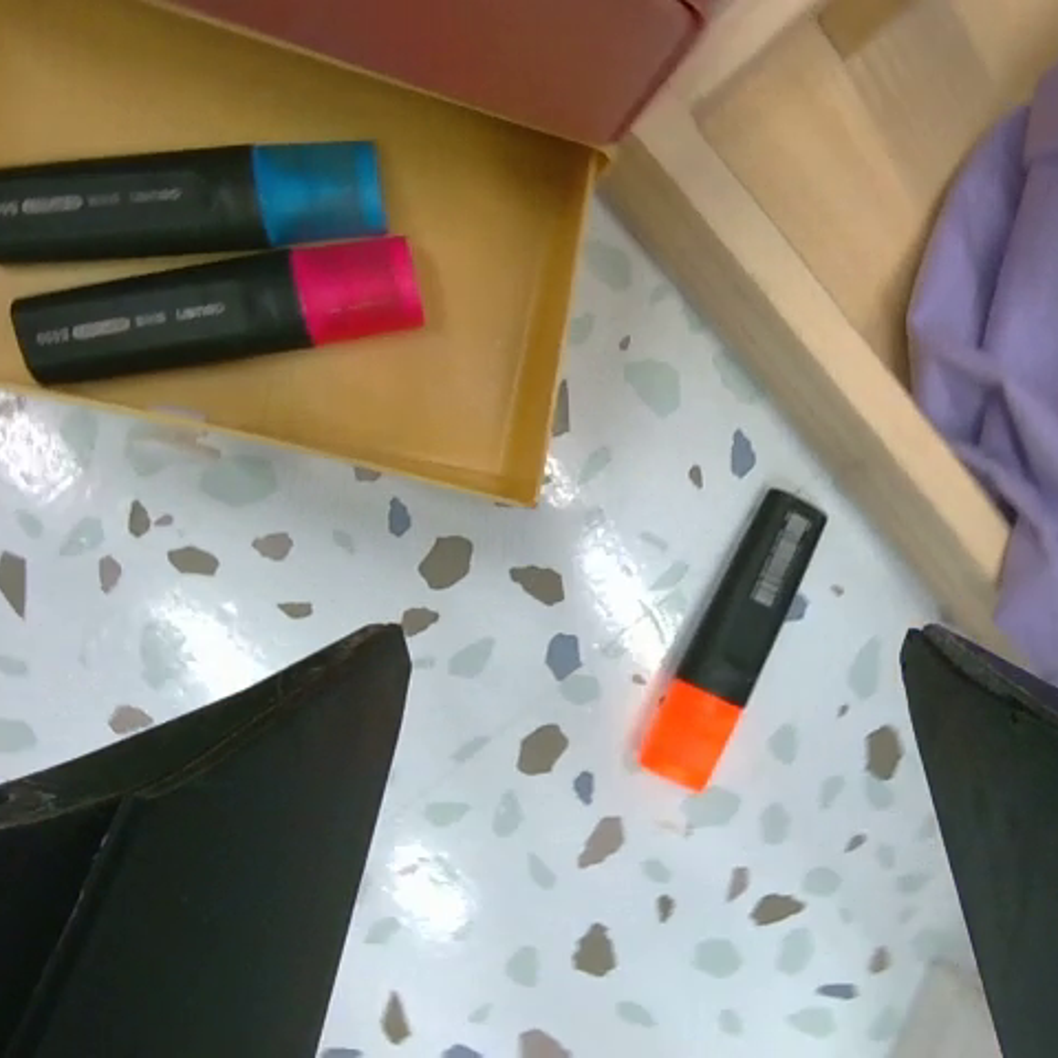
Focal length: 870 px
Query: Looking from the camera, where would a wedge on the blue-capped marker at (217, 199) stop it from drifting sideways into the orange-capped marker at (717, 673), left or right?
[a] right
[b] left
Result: [a] right
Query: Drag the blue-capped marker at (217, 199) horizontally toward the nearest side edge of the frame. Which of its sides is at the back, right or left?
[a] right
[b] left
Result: [a] right
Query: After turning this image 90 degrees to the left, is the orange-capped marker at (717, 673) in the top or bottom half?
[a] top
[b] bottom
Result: [a] top
